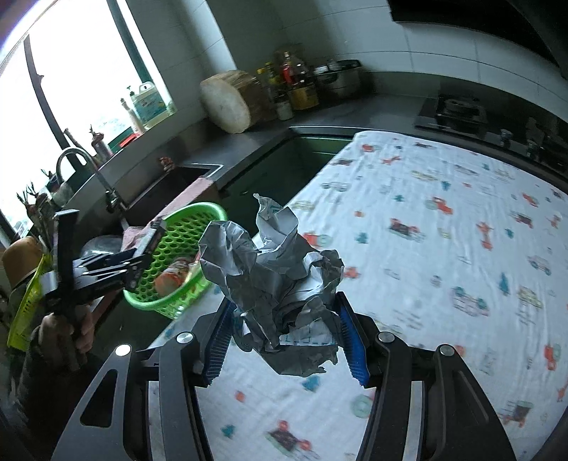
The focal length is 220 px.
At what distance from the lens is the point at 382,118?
22.91 inches

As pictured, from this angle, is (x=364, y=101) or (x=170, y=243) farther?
(x=364, y=101)

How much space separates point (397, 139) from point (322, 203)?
0.934 ft

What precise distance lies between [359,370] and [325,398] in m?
0.142

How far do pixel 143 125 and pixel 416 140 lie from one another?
107.7 centimetres

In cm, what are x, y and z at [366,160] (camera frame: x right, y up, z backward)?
(17.1, 16.6, -40.4)

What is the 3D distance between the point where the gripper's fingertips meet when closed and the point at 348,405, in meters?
0.132

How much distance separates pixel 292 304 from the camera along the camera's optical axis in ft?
0.317

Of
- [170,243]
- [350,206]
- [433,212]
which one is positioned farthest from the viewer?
[170,243]

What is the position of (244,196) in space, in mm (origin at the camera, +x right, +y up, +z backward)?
(-125, 144, -690)

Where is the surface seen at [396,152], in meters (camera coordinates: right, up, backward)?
(0.242, 0.191, -0.396)

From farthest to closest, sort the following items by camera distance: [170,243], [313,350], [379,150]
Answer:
[170,243] > [379,150] > [313,350]

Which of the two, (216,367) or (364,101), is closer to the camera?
(216,367)

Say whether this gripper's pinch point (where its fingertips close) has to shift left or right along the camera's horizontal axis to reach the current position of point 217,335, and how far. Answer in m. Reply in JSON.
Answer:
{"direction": "left", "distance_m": 0.028}

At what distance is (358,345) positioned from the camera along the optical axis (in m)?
0.073

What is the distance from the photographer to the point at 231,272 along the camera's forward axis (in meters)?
0.085

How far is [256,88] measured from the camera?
0.663 m

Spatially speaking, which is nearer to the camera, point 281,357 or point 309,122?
point 281,357

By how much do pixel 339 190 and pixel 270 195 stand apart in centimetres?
43.9

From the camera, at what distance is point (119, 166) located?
73.0 centimetres

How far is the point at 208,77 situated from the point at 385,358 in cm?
128.0

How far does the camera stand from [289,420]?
0.158 meters

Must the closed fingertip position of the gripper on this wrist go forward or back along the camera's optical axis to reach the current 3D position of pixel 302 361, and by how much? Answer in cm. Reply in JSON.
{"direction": "back", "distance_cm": 2.9}

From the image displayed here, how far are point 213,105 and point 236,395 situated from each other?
41.71 inches

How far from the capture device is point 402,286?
21.5cm

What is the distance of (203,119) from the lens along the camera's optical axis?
94.7cm

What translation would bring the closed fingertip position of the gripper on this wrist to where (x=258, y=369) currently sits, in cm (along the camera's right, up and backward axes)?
(-2.7, -10.1, -7.6)
